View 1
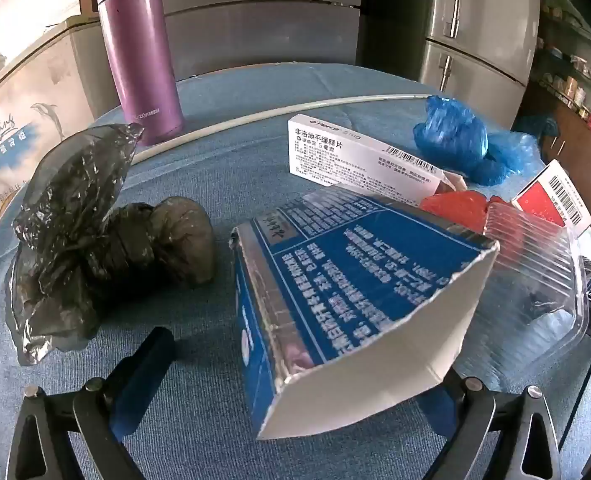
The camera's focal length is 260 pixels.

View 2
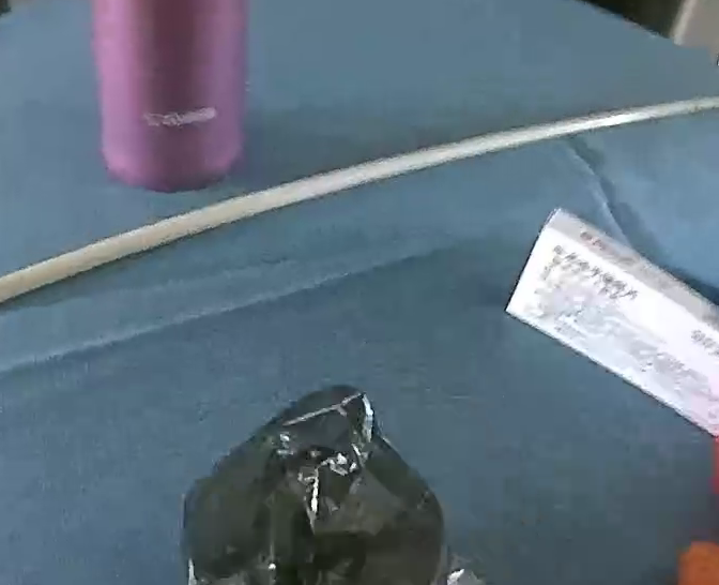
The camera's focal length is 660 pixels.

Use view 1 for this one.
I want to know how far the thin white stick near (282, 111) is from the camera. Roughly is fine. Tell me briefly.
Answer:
Around 260 millimeters.
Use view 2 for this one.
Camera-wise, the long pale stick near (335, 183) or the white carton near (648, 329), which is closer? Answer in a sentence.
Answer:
The white carton is in front.
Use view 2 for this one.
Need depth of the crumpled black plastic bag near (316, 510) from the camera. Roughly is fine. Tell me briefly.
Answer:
Depth: 95 millimeters.
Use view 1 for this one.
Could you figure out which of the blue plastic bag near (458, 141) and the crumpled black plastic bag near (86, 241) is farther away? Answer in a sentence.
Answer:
I think the blue plastic bag.
